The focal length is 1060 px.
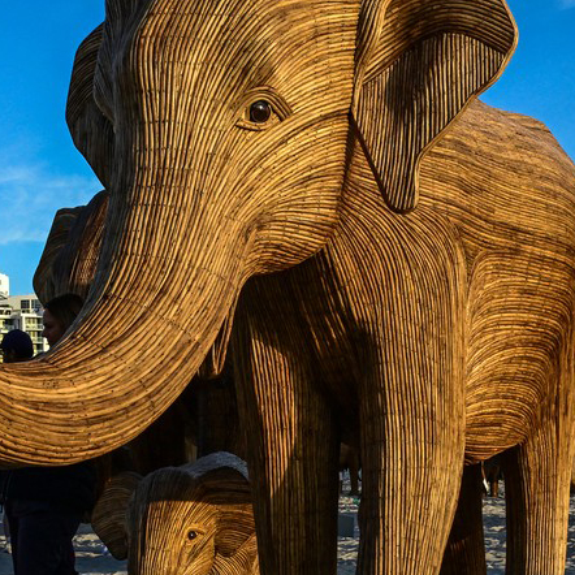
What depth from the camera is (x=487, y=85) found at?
2895 mm

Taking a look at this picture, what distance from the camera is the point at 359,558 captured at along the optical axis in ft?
10.2

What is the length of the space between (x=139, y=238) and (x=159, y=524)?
1.96 m

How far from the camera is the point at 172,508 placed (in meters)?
3.95

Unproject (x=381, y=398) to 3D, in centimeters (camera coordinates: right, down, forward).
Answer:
(27, 32, 305)

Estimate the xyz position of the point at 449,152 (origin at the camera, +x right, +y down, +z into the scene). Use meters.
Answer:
(0.49, -0.41, 3.35)

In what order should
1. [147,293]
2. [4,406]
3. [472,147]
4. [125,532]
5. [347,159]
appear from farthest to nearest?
[125,532]
[472,147]
[347,159]
[147,293]
[4,406]

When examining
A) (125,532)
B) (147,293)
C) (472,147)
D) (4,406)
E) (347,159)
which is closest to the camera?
(4,406)

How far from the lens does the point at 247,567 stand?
14.2 feet

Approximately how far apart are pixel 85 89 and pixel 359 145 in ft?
2.99

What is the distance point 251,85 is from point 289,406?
109 cm

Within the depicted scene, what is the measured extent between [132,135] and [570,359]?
2193 millimetres

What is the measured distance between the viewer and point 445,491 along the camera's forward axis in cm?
310

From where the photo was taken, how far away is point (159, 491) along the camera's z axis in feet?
13.1

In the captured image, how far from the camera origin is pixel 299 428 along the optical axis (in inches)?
128

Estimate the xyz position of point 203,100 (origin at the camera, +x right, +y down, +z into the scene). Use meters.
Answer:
(-0.19, -0.42, 2.43)

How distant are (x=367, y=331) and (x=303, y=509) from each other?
2.03 ft

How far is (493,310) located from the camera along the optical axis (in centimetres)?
350

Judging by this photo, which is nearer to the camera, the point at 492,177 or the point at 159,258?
the point at 159,258

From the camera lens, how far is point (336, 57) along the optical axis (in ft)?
9.10

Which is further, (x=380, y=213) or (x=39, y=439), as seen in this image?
(x=380, y=213)

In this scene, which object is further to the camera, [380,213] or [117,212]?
[380,213]

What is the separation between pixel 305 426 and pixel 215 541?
1143mm
